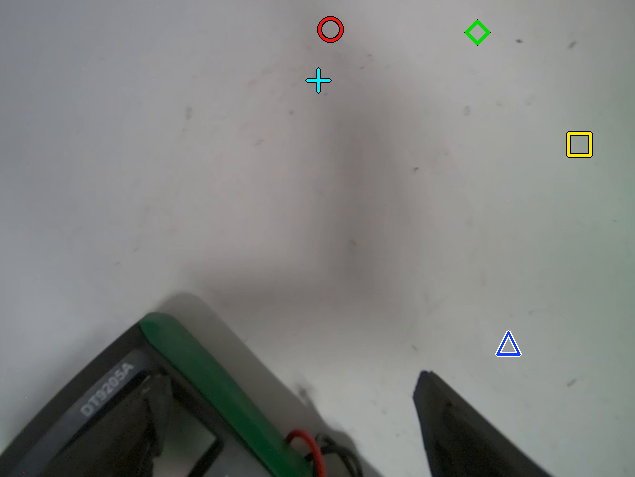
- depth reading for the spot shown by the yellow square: 17.1 centimeters
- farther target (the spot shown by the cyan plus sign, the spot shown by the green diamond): the spot shown by the green diamond
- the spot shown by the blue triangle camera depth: 15.8 centimeters
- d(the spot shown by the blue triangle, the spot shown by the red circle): 18.1 centimeters
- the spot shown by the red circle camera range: 13.0 centimeters
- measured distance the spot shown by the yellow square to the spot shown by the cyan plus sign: 16.0 centimeters
